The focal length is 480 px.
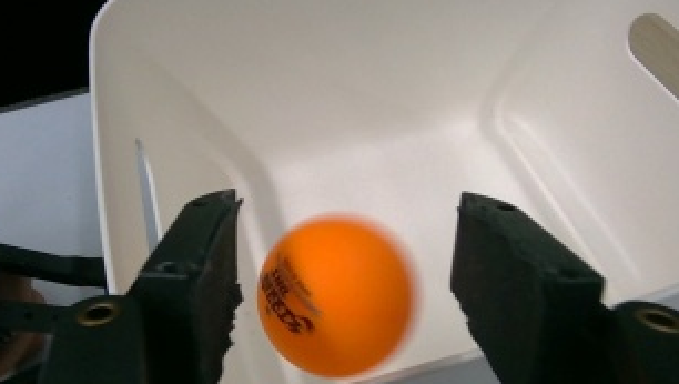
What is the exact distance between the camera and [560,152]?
31.5 cm

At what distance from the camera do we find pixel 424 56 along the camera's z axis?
292 millimetres

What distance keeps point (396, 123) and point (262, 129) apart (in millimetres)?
92

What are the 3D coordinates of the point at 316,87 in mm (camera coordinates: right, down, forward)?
(-14, -61, 282)

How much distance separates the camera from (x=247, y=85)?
26.1 centimetres

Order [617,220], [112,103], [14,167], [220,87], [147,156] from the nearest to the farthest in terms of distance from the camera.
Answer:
1. [112,103]
2. [147,156]
3. [220,87]
4. [617,220]
5. [14,167]

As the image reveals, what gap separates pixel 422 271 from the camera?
0.288m

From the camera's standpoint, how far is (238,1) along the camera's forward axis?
220 mm

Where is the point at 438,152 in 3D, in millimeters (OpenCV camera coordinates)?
(65, -27, 331)

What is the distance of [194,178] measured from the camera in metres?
0.262

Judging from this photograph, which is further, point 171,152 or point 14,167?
point 14,167

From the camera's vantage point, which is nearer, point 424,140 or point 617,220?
point 617,220

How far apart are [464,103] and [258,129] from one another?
0.142 meters

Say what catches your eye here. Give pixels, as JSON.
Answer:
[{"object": "orange ping-pong ball", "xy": [333, 294]}]

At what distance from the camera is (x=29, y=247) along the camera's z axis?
0.936 ft

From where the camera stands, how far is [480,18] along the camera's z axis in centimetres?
28.3

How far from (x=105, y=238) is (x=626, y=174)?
0.887ft

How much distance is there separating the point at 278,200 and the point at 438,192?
0.336 feet
